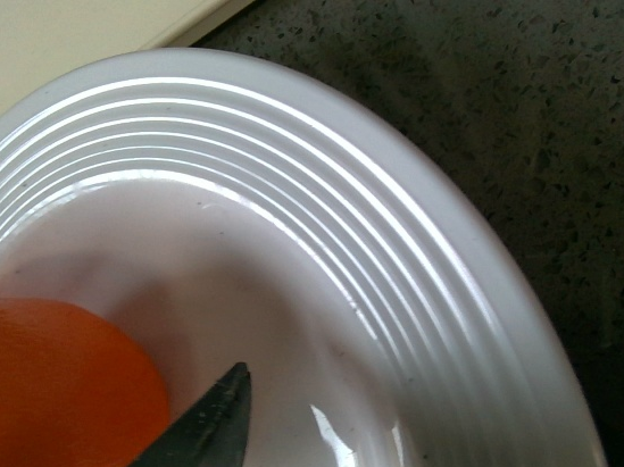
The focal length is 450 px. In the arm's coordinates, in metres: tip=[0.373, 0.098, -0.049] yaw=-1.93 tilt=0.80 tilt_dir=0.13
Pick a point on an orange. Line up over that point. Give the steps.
Orange: at (74, 402)
Spot straight below the gripper: (379, 379)
Offset right in the picture ≈ -0.057 m
Offset up in the picture ≈ -0.007 m
Picture right, in the arm's axes = (cos(yaw), sin(yaw)) = (cos(-1.93), sin(-1.93)) = (-0.352, -0.936)
Picture up, in the arm's axes = (-sin(yaw), cos(yaw)) = (0.936, -0.352)
Move = offset right × picture right + offset up × picture up = -0.057 × (-0.352, -0.936) + (-0.007) × (0.936, -0.352) = (0.014, 0.056) m
Goal = tip + move = (0.373, 0.098) + (0.014, 0.056) = (0.387, 0.154) m
Distance to move = √(0.014² + 0.056²) = 0.058 m
Already lined up (within 0.02 m)? 0.058 ≥ 0.02, so no
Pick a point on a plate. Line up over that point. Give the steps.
Plate: at (198, 196)
Spot straight below the gripper: (379, 379)
Offset right in the picture ≈ -0.041 m
Offset up in the picture ≈ 0.042 m
Picture right, in the arm's axes = (cos(yaw), sin(yaw)) = (cos(-1.93), sin(-1.93)) = (-0.352, -0.936)
Picture up, in the arm's axes = (-sin(yaw), cos(yaw)) = (0.936, -0.352)
Move = offset right × picture right + offset up × picture up = -0.041 × (-0.352, -0.936) + 0.042 × (0.936, -0.352) = (0.054, 0.024) m
Goal = tip + move = (0.373, 0.098) + (0.054, 0.024) = (0.427, 0.122) m
Distance to move = √(0.054² + 0.024²) = 0.059 m
Already lined up (within 0.02 m)? 0.059 ≥ 0.02, so no
